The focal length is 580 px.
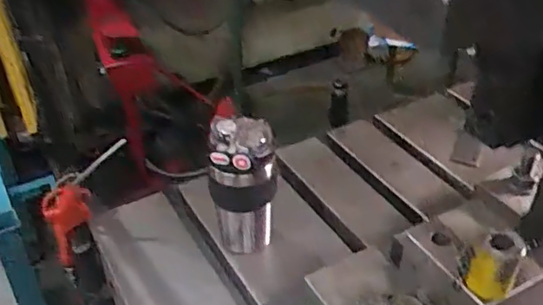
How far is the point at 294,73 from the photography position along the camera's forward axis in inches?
80.73

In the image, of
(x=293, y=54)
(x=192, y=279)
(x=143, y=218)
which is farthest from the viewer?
(x=293, y=54)

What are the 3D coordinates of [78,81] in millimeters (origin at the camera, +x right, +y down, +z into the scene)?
(-691, -256, 2064)

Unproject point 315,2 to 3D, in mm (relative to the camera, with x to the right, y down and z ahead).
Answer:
(138, -474, 1815)

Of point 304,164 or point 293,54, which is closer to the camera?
point 304,164

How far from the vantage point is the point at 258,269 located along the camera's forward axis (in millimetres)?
711

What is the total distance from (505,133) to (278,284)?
32.3 cm

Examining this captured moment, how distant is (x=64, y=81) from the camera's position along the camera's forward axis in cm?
208.4

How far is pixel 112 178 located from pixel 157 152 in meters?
0.192

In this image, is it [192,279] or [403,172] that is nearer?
[192,279]

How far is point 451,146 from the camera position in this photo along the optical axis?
873 mm

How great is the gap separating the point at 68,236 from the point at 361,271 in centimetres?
39.0

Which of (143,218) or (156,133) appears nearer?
(143,218)

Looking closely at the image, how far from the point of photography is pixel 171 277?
706 mm

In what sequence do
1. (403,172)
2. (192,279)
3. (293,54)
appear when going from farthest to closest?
(293,54) → (403,172) → (192,279)

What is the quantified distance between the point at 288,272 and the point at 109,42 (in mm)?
1163

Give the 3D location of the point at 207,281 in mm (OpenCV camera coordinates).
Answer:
(-77, 156, 699)

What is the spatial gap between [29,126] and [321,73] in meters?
1.423

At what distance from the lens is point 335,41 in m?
1.933

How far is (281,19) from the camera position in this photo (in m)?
1.886

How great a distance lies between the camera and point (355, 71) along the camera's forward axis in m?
2.040

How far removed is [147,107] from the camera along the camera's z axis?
203.9cm

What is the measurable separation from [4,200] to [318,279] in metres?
0.449
